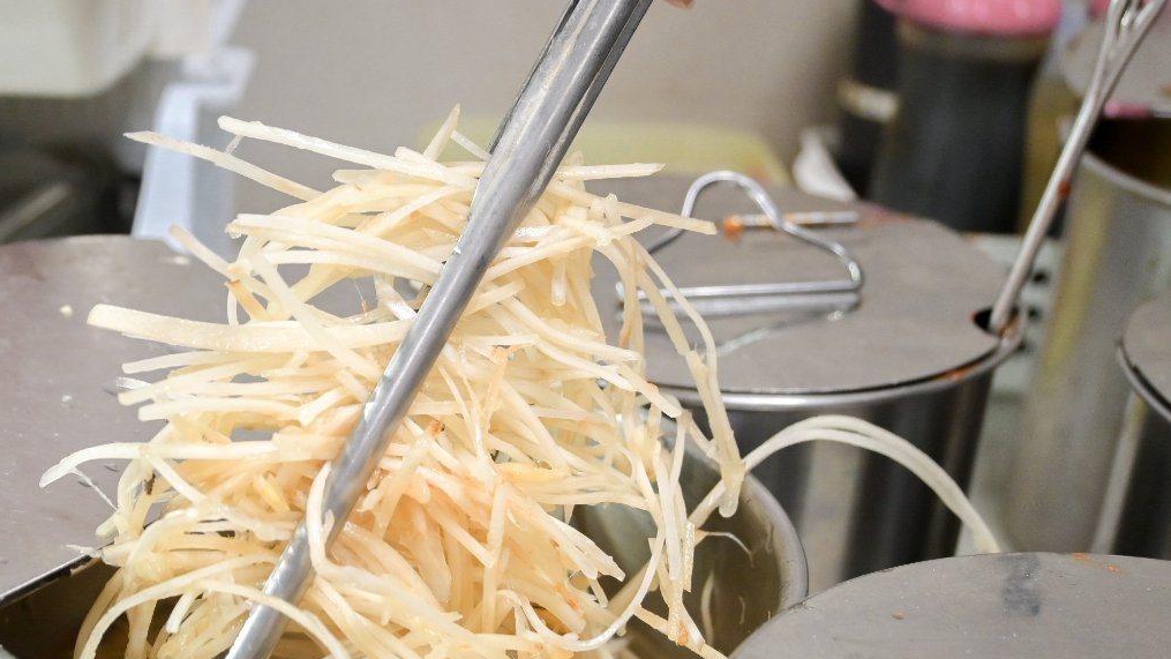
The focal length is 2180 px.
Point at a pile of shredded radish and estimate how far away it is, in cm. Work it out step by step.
Pixel: (444, 492)
Edge pixels: (104, 551), (909, 446)
Size in pixels = sqrt((909 - 104)**2 + (551 - 446)**2) = 812 px
Real size ~ 16.2 cm
Depth = focal length * real size / size in pixels = 2180 * 16.2 / 812 = 43.5 cm
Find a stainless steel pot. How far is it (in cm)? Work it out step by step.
Pixel: (846, 371)
Edge pixels: (730, 187), (940, 554)
Size in pixels = sqrt((940 - 730)**2 + (554 - 187)**2) = 423 px
Real size ~ 10.3 cm
Depth = focal length * real size / size in pixels = 2180 * 10.3 / 423 = 53.1 cm
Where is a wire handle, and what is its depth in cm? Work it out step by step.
Pixel: (773, 291)
Edge pixels: (667, 231), (858, 297)
Size in pixels = sqrt((858 - 667)**2 + (297 - 231)**2) = 202 px
Real size ~ 5.2 cm
Depth = focal length * real size / size in pixels = 2180 * 5.2 / 202 = 56.1 cm
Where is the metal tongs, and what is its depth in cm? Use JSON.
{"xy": [456, 284], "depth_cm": 39.6}
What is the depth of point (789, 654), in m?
0.388
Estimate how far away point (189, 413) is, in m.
0.427
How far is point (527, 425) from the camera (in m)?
0.437
